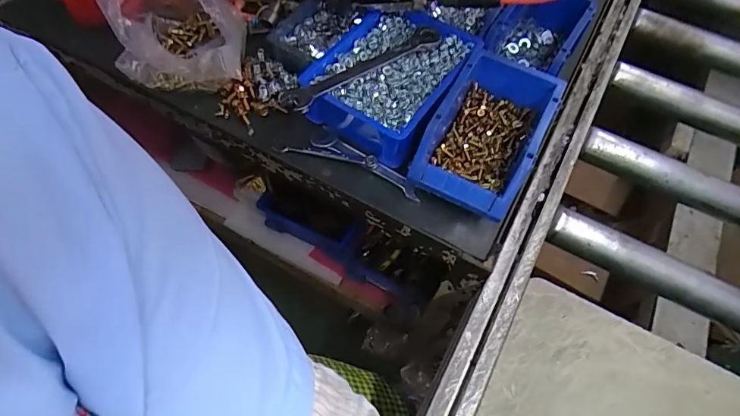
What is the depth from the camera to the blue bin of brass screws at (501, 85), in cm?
50.5
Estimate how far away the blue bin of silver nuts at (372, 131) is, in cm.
55.1
